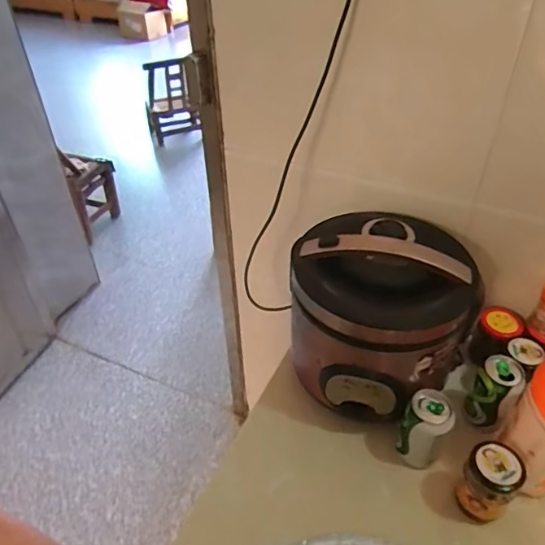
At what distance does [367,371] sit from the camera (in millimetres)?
650

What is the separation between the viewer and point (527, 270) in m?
0.740

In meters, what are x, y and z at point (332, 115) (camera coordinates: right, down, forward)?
(0.095, -0.251, 0.773)

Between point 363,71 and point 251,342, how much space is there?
2.217ft

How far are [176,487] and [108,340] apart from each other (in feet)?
1.802

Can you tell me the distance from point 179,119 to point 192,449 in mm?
1666

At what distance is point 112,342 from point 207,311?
32.5 cm

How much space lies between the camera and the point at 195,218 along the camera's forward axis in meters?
1.953

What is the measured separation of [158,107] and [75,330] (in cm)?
126.6

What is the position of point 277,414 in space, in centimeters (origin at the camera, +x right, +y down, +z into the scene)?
(0.8, 21.7, 74.2)

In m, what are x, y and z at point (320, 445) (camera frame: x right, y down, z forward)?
(0.071, 0.259, 0.725)

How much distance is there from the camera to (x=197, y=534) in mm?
656

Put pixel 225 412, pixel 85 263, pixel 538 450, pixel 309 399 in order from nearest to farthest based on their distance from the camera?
pixel 538 450 → pixel 309 399 → pixel 225 412 → pixel 85 263

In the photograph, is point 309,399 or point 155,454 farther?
point 155,454

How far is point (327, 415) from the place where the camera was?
29.14 inches

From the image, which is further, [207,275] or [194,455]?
[207,275]

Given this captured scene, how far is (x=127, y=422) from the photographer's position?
4.490 ft

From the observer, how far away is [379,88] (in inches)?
29.17

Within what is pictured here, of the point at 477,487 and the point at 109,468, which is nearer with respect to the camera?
the point at 477,487

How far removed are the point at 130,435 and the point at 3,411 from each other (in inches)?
14.64

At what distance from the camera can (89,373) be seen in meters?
1.482

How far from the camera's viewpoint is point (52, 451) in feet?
4.273

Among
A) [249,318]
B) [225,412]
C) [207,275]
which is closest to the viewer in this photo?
[249,318]
